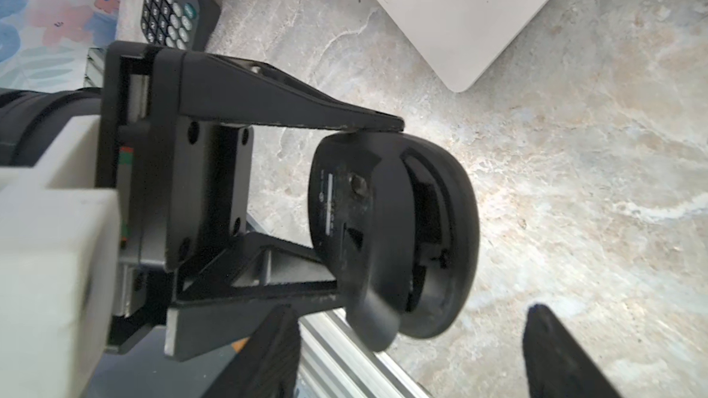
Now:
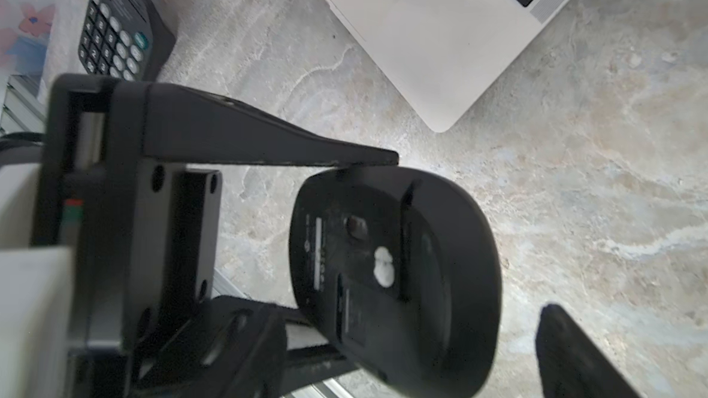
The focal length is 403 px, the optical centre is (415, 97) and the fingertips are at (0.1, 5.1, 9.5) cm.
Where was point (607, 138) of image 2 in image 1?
[631, 96]
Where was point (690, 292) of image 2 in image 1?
out of view
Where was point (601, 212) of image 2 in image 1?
[622, 174]
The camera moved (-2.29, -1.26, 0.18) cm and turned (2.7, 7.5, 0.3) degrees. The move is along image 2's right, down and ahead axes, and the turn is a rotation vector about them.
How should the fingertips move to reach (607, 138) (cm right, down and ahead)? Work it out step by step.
Same point in image 1: (631, 96)
Lens distortion: small
With the camera's turn undone = (631, 96) rotated by (-2.7, -7.5, -0.3) degrees = (567, 114)
Shift in x = 567 − 607 = -40 px
Pixels from centre = 567 − 415 = 152 px
Depth = (focal length × move right − pixels from centre × move ahead) ÷ shift = (403 × (-2.29) − 152 × 0.18) ÷ (-40) = (-922.87 − 27.36) ÷ (-40) = -950.23 ÷ (-40) = 23.8 cm
Right of the camera ≈ 11.4 cm
Down from the camera ≈ 2.2 cm
Offset = (right, down, depth) − fingertips = (11.4, 2.2, 23.8) − (0.1, 5.1, 9.5) = (11.3, -2.9, 14.3) cm
Is that point where the fingertips would close? no
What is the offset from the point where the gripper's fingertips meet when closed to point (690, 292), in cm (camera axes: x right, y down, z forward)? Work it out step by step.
Same point in image 1: out of view, so can't triangulate
Estimated depth ≈ 22.2 cm
Right of the camera ≈ 15.3 cm
Down from the camera ≈ 10.0 cm
Offset = (right, down, depth) − fingertips = (15.3, 10.0, 22.2) − (0.1, 5.1, 9.5) = (15.2, 4.9, 12.7) cm
Is that point where the fingertips would close? no
